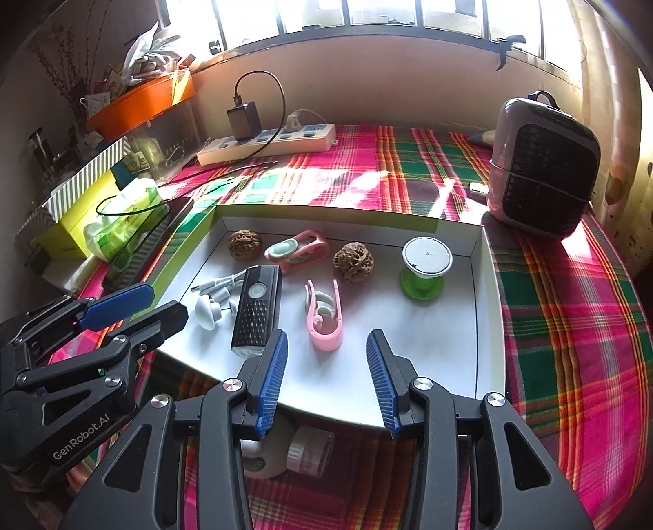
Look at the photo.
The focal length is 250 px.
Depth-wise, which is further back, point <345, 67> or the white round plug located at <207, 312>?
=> Point <345, 67>, it's more distant.
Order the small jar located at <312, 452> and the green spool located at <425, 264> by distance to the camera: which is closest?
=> Looks like the small jar.
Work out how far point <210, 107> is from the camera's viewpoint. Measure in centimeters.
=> The depth is 46.2 cm.
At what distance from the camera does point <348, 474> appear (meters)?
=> The camera is 0.105 m from point <348, 474>.
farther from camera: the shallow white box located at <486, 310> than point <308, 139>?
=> no
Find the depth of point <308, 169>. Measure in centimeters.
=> It's about 30.9 cm away.
